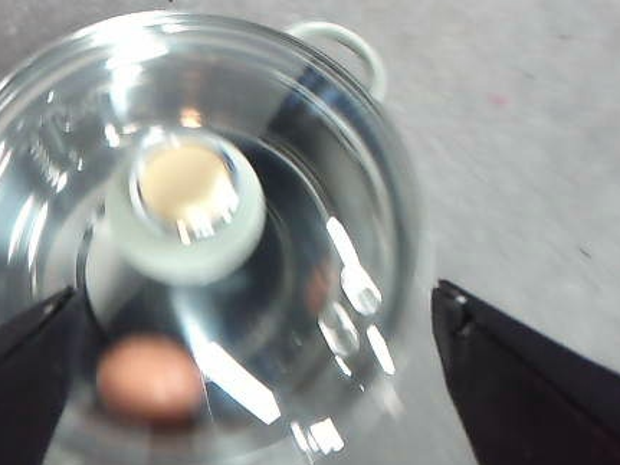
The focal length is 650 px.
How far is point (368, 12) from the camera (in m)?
0.537
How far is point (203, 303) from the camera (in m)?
0.420
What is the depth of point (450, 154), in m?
0.501
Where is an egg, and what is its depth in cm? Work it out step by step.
Pixel: (146, 380)
Edge pixels: (97, 381), (202, 381)
Size in pixels = 202 - 97 = 105 px
True size ≈ 5.4 cm
Distance from the camera = focal length · true size / size in pixels = 650 · 5.4 / 105 = 33.4 cm
